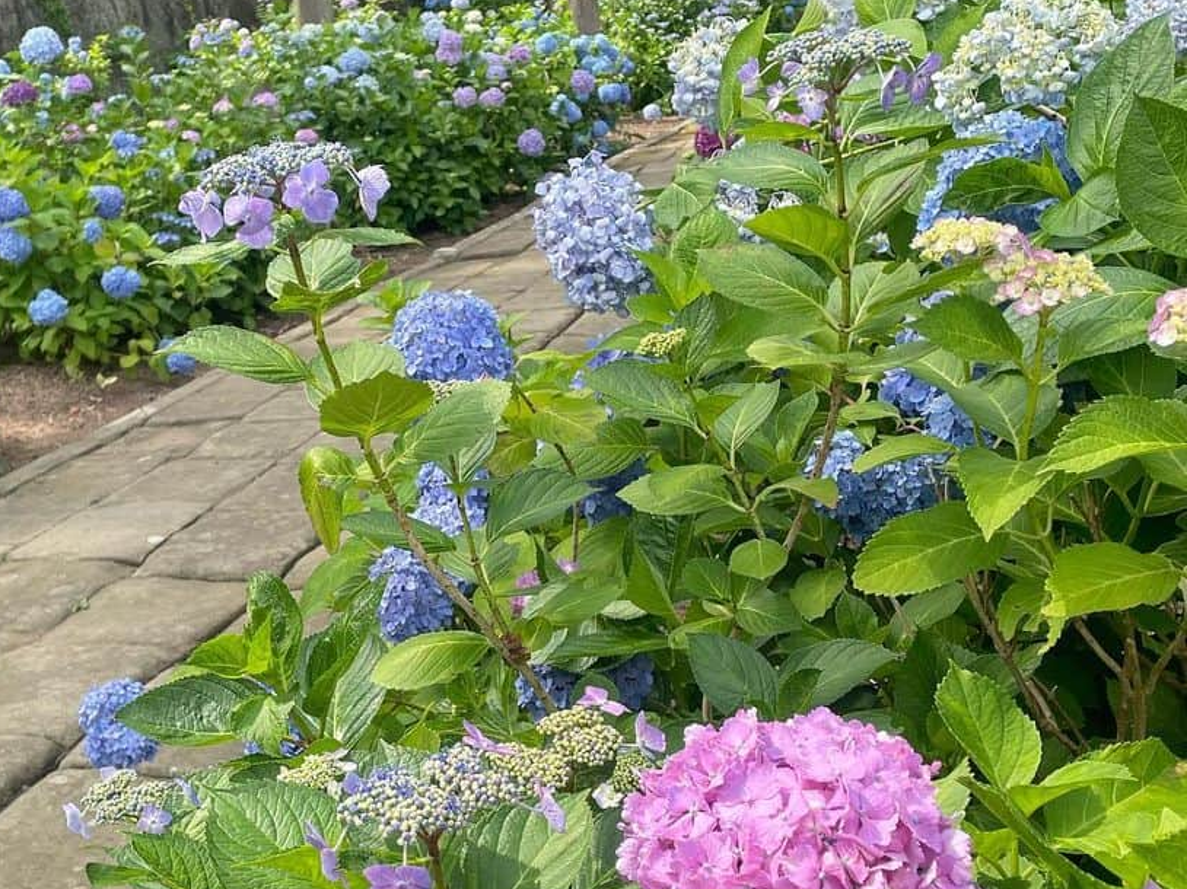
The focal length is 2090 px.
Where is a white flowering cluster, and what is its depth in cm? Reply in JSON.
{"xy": [1024, 56], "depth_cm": 189.3}
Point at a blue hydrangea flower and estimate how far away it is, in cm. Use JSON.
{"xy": [592, 232], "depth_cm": 184.0}
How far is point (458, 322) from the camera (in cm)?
173.2
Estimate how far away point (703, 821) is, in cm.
116.4
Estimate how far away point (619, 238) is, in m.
1.841
